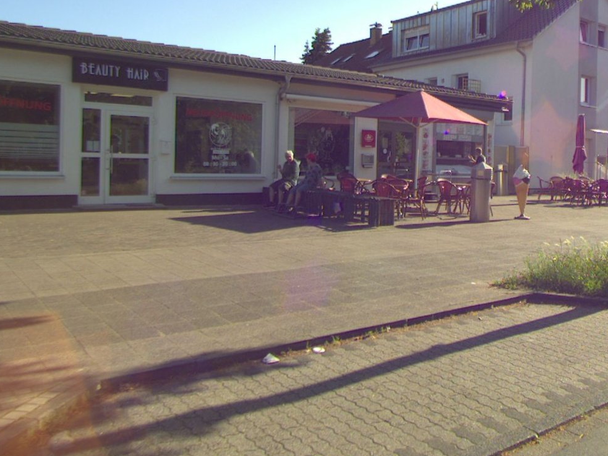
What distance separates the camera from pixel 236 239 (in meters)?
10.2

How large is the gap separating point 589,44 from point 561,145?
504cm

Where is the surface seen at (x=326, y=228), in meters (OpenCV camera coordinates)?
(0.44, 0.00, 11.70)

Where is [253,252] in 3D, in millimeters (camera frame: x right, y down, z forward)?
(-684, 325, 8937)

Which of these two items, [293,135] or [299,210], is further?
[293,135]

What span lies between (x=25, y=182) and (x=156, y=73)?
11.5 feet

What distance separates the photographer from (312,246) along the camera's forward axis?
30.9ft

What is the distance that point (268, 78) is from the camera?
15.8 m

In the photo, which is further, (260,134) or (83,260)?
(260,134)

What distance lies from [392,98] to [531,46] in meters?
12.9

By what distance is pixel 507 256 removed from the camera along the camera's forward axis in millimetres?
8755

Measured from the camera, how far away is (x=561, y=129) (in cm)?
2598

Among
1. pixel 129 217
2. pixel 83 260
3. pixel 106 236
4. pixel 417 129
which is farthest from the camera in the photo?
pixel 417 129

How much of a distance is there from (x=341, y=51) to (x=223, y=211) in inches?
1211

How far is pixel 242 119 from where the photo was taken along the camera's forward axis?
17.1 m

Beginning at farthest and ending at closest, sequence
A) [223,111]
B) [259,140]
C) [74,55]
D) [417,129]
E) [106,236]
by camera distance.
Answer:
1. [417,129]
2. [259,140]
3. [223,111]
4. [74,55]
5. [106,236]

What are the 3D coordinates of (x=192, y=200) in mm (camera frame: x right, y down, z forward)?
(-2622, -654, 15119)

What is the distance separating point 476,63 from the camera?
27363 mm

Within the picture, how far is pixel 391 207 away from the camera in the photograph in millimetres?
12506

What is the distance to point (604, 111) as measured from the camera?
27714mm

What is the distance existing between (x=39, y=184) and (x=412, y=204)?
835 centimetres

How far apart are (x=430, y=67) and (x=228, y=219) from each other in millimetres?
20614

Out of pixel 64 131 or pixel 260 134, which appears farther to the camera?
pixel 260 134
